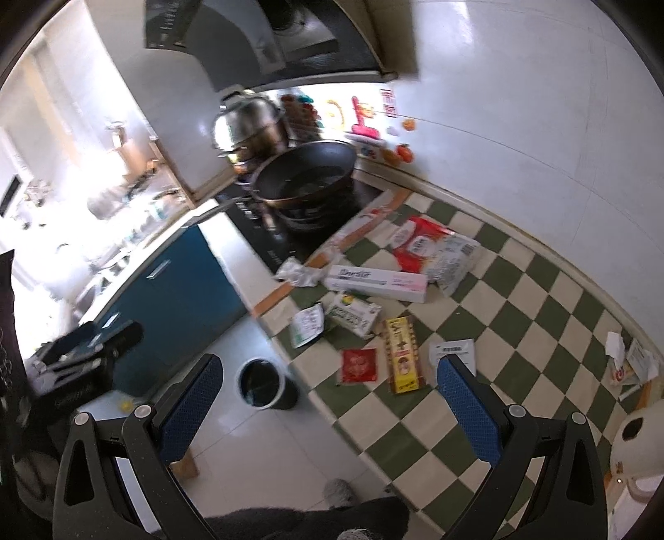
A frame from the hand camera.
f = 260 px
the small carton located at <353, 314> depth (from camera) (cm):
40.5
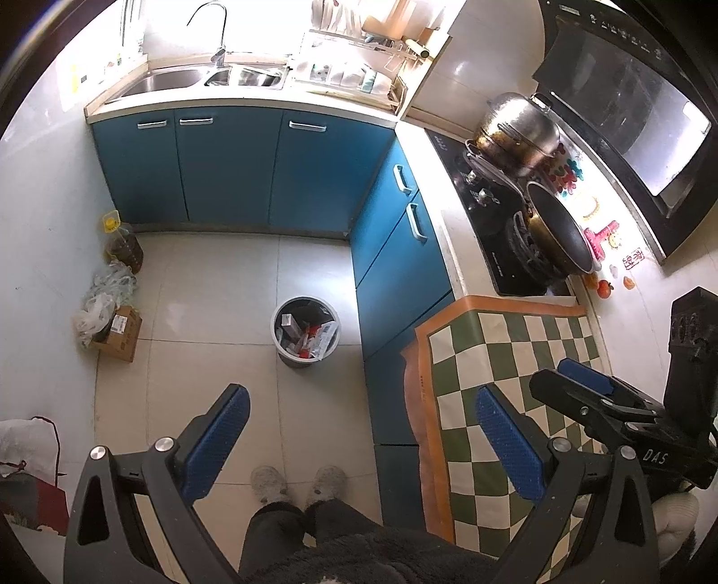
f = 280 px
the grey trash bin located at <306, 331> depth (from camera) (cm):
104.7
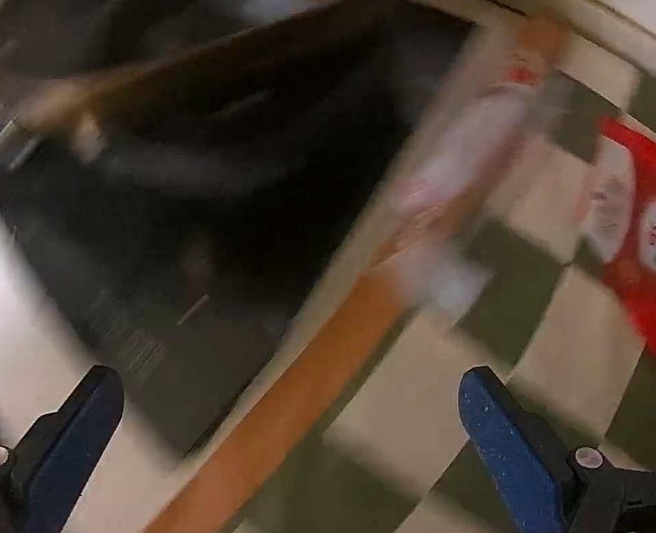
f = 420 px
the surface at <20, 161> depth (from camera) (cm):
31.8
